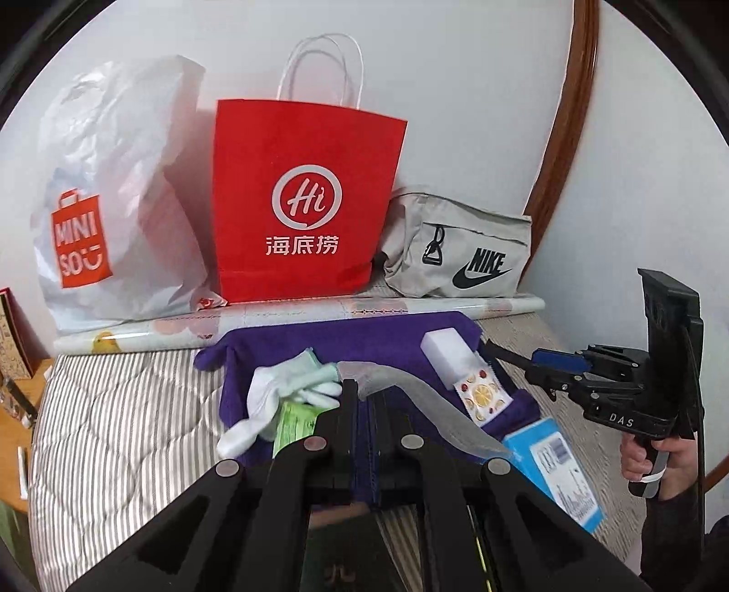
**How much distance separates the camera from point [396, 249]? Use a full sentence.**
Judging by eye, point [396, 249] is 16.9 in from the camera.

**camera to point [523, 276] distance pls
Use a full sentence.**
Relative to the camera, point [523, 276] sits at a depth of 27.8 in.

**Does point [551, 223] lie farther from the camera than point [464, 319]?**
Yes

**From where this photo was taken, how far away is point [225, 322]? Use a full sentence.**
In camera coordinates, point [225, 322] has a depth of 11.6 in.

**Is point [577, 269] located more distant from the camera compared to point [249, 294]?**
Yes

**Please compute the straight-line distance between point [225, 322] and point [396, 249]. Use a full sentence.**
Going straight from point [225, 322] to point [396, 249] covers 10.8 in.

